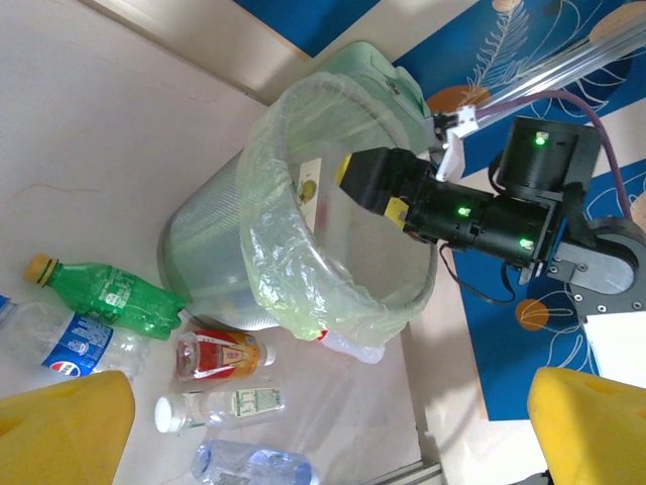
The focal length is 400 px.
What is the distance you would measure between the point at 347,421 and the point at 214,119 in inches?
22.38

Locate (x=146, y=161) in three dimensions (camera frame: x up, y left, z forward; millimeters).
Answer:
(114, 251, 561)

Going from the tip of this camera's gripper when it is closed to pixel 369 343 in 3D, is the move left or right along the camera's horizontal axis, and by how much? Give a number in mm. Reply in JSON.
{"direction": "right", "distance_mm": 41}

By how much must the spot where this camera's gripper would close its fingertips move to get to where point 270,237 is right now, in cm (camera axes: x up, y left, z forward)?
(3.8, 4.6, 23.7)

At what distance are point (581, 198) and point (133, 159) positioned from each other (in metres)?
0.530

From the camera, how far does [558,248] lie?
0.311 m

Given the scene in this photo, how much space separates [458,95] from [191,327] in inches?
28.76

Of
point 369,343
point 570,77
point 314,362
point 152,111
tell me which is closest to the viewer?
point 369,343

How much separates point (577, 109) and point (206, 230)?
770 millimetres

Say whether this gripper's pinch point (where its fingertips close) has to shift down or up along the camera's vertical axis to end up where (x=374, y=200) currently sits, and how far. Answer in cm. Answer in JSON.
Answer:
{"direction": "up", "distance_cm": 7.3}

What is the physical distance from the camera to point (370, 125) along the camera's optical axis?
50.3 cm

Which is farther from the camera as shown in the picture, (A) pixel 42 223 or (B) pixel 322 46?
(B) pixel 322 46

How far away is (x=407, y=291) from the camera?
43.0 cm

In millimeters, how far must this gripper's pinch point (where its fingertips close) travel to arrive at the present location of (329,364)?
626

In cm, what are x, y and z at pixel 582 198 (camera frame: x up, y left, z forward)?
(3.4, -20.4, 30.9)

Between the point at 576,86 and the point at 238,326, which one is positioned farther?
the point at 576,86

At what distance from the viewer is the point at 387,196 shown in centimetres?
36.5

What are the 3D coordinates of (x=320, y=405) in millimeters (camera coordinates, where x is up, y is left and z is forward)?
(-268, 5, 647)

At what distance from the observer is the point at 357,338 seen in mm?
354

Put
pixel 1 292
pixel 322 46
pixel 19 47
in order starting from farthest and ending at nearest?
pixel 322 46, pixel 19 47, pixel 1 292

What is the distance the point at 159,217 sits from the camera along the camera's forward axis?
0.547 meters

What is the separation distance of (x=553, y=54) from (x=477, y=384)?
2.251 feet

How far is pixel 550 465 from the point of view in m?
0.087

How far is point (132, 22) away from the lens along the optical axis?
631mm

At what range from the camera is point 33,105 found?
18.61 inches

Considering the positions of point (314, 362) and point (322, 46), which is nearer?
point (314, 362)

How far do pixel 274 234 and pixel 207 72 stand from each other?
1.684 feet
